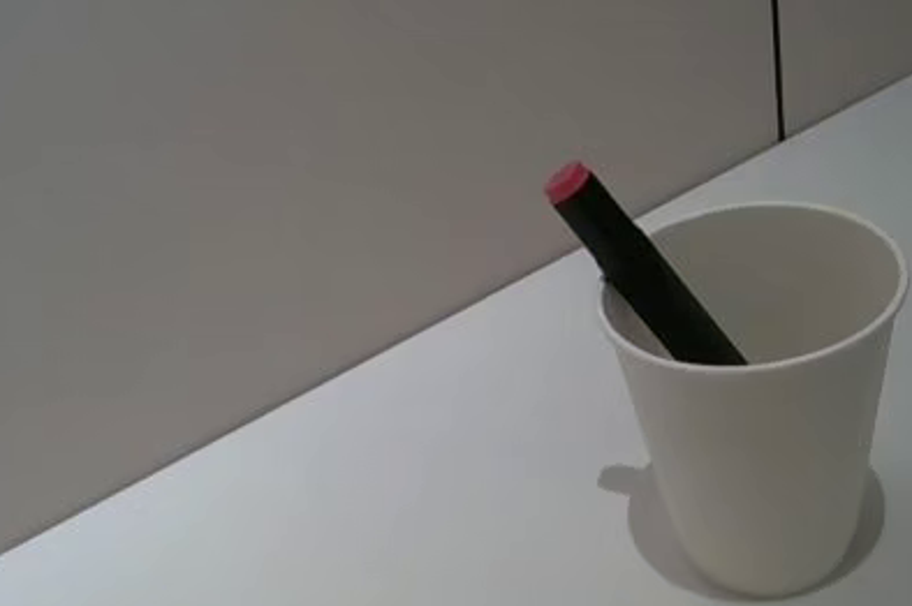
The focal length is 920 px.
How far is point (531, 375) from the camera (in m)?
0.451
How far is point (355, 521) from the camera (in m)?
0.396
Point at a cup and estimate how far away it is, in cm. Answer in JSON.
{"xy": [760, 445], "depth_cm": 26.1}
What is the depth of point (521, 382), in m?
0.449
